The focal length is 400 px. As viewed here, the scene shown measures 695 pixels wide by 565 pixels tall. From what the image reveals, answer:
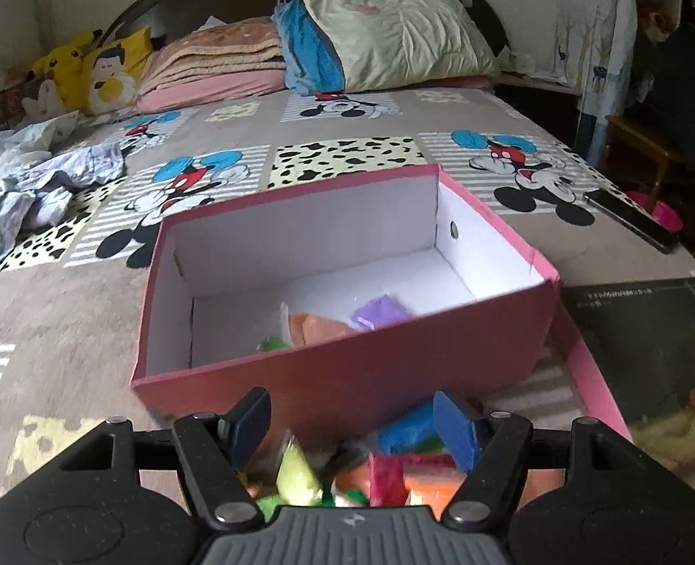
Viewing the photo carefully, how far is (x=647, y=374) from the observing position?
0.823 ft

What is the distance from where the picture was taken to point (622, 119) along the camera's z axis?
1.266 metres

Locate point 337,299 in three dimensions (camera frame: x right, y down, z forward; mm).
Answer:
(-10, 17, 390)

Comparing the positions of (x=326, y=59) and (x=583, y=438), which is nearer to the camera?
(x=583, y=438)

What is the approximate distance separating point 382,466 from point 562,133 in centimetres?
179.1

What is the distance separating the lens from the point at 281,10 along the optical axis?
3.765ft

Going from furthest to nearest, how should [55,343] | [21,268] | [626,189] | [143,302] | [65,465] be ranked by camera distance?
[626,189] > [21,268] > [55,343] > [143,302] > [65,465]

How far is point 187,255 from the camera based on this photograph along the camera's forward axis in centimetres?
36.7

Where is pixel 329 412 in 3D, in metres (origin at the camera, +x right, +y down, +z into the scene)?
(-0.011, 0.080, 0.239)

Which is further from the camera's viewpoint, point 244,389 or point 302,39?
point 302,39

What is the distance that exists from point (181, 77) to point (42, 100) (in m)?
0.728

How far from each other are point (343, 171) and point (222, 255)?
0.306 meters

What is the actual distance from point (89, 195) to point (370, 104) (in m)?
0.704

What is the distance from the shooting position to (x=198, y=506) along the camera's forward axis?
0.059 metres

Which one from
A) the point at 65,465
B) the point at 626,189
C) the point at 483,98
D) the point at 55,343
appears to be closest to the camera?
the point at 65,465

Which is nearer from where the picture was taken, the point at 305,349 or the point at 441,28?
the point at 305,349

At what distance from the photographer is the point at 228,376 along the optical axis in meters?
0.200

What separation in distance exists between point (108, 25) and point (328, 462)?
2029mm

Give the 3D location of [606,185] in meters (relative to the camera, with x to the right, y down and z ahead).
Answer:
(0.471, -0.181, 0.600)

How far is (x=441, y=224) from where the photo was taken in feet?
1.379

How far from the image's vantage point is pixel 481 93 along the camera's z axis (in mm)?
1085

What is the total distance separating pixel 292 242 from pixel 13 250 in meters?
0.585

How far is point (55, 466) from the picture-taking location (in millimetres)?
59
